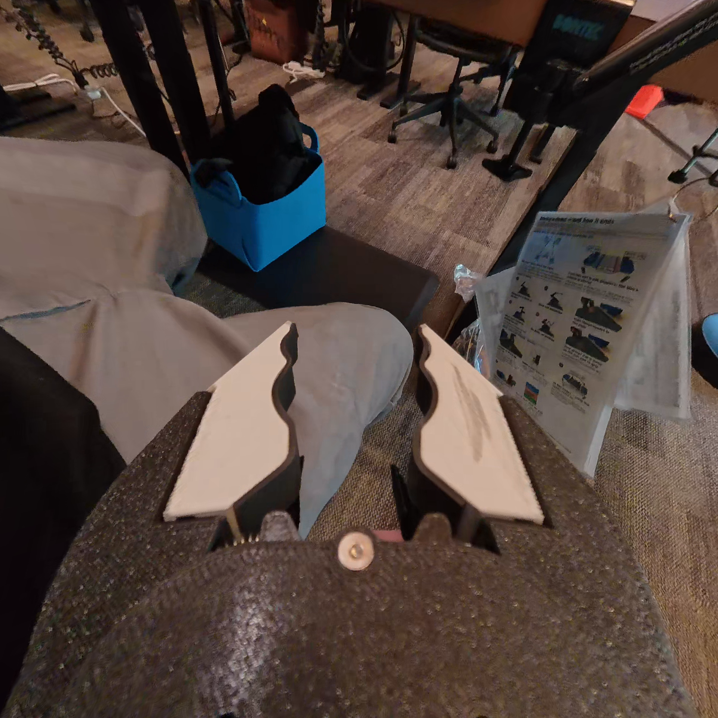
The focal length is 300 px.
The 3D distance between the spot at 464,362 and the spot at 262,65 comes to 3009 millimeters.
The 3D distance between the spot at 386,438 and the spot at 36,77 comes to 2727 millimeters.
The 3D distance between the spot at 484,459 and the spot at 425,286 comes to 1168 millimeters.
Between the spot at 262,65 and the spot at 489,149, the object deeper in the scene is the spot at 262,65.
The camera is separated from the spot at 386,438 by 854 millimeters.
